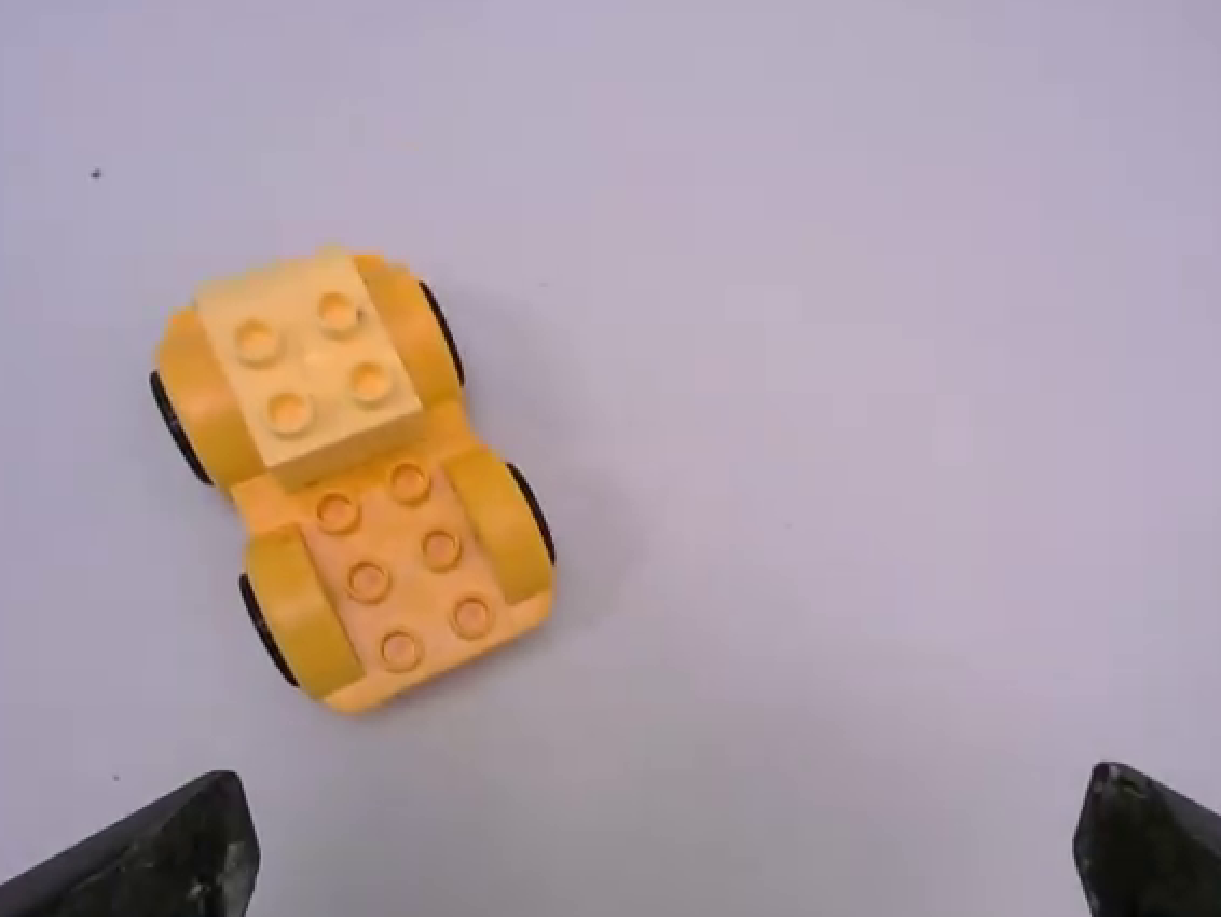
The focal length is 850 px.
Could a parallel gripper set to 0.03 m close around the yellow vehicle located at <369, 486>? Nope.
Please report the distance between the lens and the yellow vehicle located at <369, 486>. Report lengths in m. 0.18 m.
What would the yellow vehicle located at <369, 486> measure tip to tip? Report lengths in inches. 4 in.
